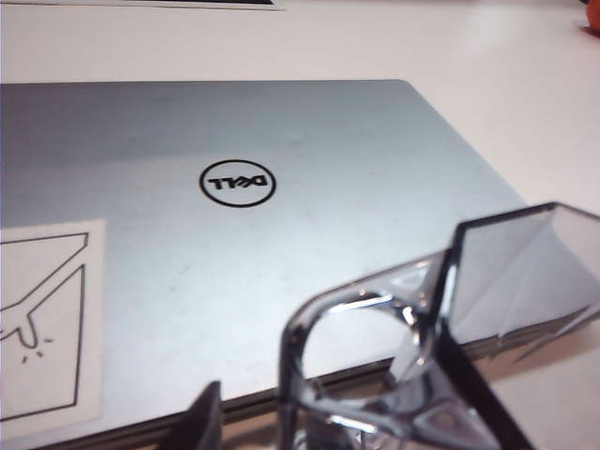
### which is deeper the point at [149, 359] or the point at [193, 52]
The point at [193, 52] is farther.

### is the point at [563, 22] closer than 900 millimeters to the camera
Yes

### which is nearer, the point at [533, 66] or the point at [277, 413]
The point at [277, 413] is closest.

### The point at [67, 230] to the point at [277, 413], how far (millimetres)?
Roughly 119 millimeters.

